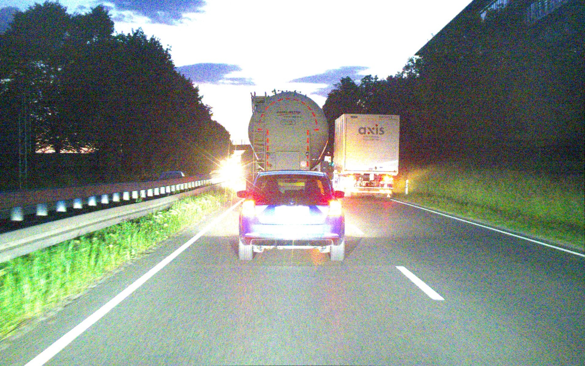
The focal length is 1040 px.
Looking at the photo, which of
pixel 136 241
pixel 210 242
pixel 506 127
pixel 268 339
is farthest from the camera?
pixel 506 127

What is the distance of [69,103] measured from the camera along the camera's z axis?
7516cm

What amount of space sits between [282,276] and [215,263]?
215cm

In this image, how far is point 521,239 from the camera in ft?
73.8

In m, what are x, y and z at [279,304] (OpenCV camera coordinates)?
(-0.12, 1.35, 11.35)

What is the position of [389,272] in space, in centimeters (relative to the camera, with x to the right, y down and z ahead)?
(142, 133, 1499)

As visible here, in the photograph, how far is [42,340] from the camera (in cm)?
895

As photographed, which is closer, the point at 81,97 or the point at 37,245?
the point at 37,245

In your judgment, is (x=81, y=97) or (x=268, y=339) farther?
(x=81, y=97)

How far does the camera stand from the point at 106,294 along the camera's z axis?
481 inches

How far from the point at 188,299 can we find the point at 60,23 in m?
67.0

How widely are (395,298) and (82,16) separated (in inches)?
2737

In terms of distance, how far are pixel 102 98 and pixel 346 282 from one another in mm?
65593

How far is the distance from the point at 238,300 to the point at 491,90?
2620 inches

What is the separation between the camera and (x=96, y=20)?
79.1 metres

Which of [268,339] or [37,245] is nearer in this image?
[268,339]

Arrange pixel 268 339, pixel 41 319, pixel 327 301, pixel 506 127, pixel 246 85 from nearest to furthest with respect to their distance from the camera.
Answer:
pixel 268 339 → pixel 41 319 → pixel 327 301 → pixel 246 85 → pixel 506 127

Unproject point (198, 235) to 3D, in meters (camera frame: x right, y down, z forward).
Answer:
(-1.98, 1.21, 22.56)

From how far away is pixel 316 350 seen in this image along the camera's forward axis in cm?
861

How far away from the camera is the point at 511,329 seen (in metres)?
9.92

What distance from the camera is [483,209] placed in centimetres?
3595

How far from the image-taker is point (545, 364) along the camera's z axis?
26.4 ft

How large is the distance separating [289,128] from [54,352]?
75.2 ft
